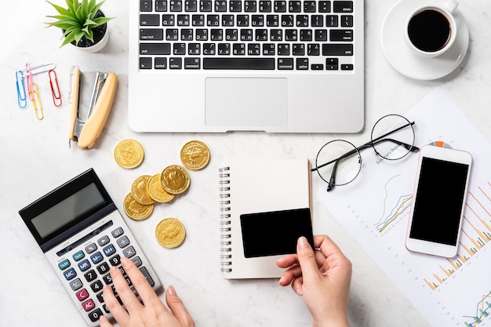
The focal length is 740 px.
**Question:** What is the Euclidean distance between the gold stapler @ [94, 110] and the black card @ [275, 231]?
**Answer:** about 11.0 inches

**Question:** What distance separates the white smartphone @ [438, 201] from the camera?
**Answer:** about 37.6 inches

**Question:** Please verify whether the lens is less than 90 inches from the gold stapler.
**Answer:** yes

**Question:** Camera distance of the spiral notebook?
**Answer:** about 36.2 inches

